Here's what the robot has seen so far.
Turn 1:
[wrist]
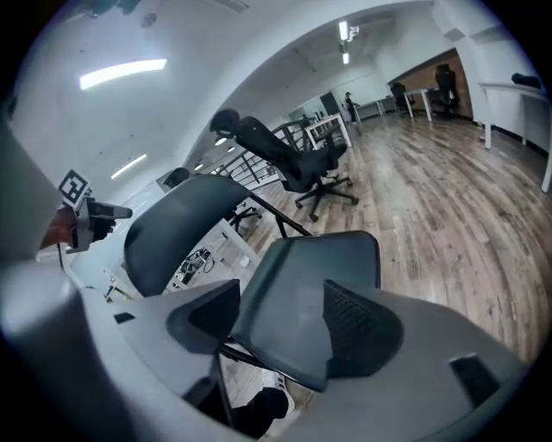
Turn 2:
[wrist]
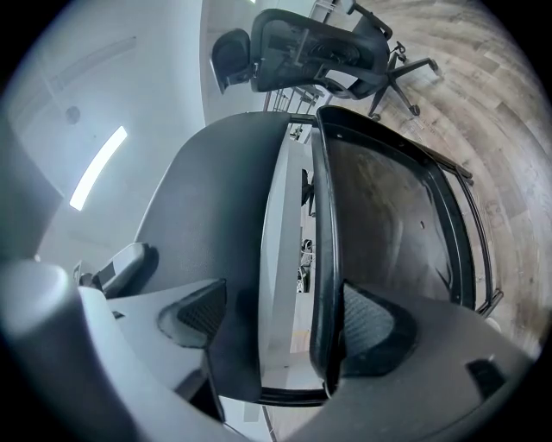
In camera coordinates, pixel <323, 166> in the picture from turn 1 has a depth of ninety centimetres.
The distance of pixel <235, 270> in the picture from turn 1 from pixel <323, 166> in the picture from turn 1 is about one hundred twenty-one centimetres.
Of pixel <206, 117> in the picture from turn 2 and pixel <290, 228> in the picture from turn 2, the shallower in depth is pixel <290, 228> in the picture from turn 2.
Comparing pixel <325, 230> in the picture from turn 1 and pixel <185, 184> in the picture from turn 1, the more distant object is pixel <325, 230> in the picture from turn 1.
